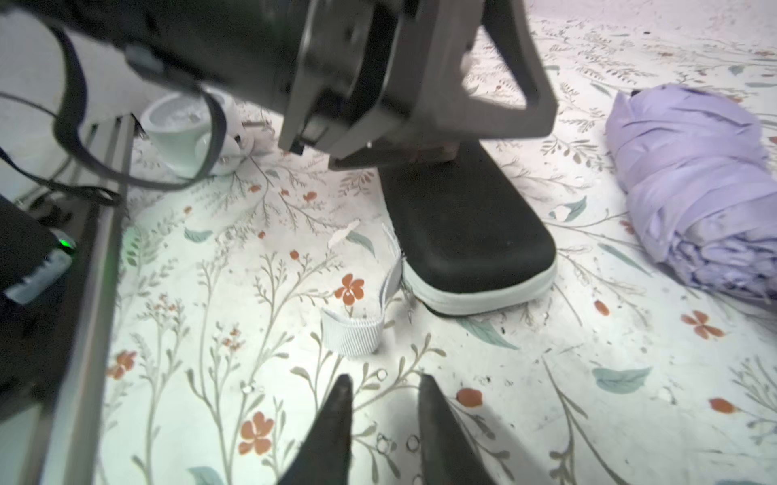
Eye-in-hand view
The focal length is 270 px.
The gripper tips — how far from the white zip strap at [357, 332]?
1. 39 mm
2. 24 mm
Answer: 1. 39 mm
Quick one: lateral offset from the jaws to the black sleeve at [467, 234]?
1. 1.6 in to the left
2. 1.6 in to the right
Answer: 2. 1.6 in to the right
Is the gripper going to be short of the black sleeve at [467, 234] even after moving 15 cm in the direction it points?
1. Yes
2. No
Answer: 2. No
